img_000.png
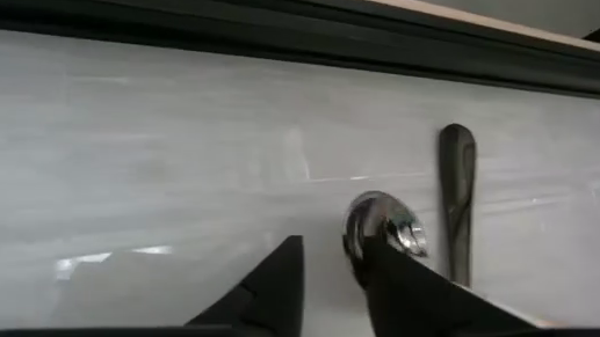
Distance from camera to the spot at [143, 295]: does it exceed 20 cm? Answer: no
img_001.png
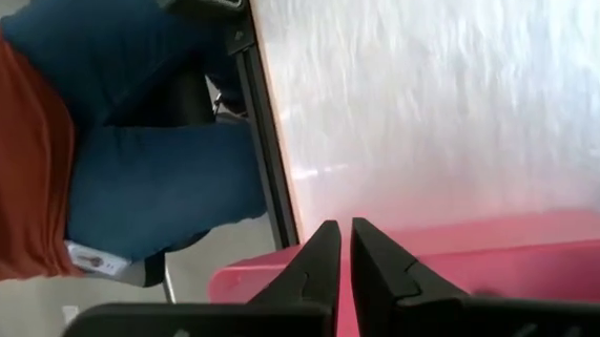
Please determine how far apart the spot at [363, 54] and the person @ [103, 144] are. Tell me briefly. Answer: I'd say 43.9 cm.
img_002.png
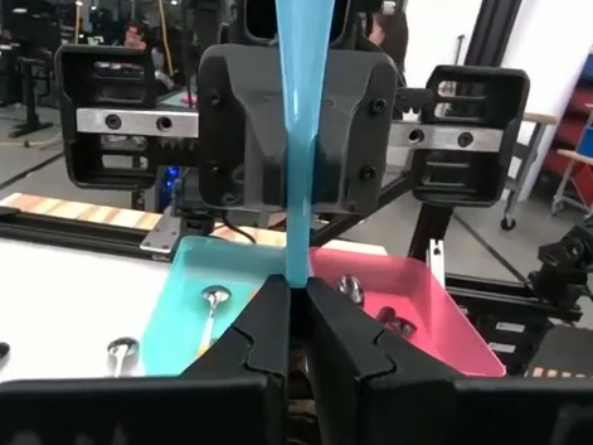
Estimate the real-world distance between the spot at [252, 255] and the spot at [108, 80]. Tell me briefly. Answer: It comes to 47.5 cm.
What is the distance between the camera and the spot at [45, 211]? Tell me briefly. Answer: Approximately 71.5 cm.
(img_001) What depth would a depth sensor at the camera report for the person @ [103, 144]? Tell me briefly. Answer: Estimated at 49.1 cm.
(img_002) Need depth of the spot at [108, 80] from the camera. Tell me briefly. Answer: Looks like 15.2 cm.
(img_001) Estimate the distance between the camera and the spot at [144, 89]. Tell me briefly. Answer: Estimated at 54.0 cm.
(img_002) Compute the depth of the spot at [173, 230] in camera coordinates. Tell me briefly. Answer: Somewhere near 69.7 cm.
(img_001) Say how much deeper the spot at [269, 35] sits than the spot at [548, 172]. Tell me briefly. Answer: Roughly 7.7 cm farther from the camera.
